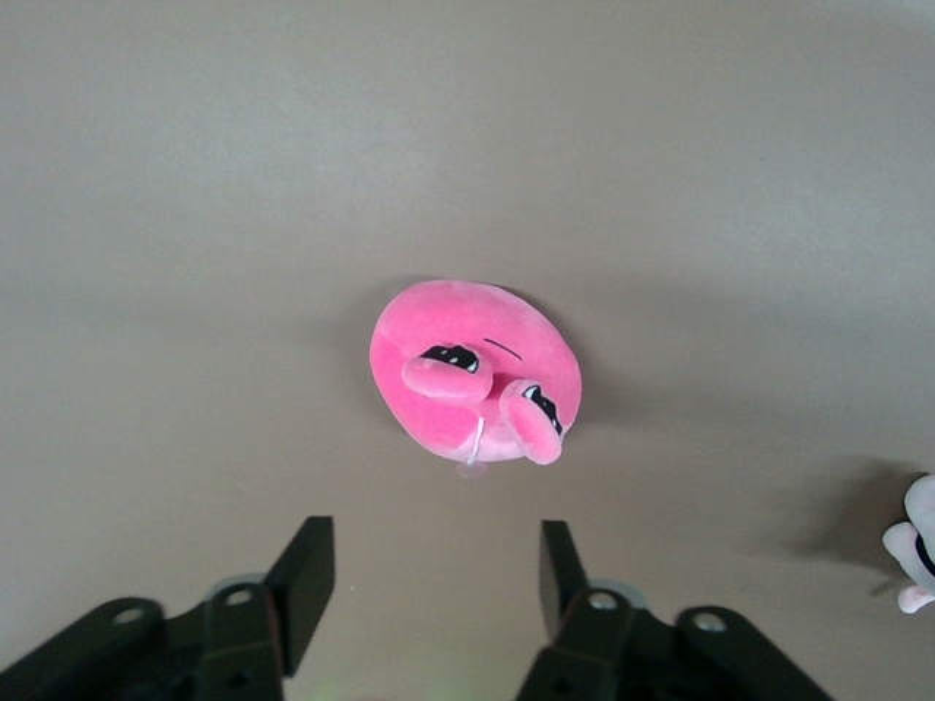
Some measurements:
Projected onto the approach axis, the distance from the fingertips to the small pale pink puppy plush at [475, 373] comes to 0.22 m.
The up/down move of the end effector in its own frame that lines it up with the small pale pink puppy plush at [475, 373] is 0.03 m up.
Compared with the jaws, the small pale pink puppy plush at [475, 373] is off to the right.
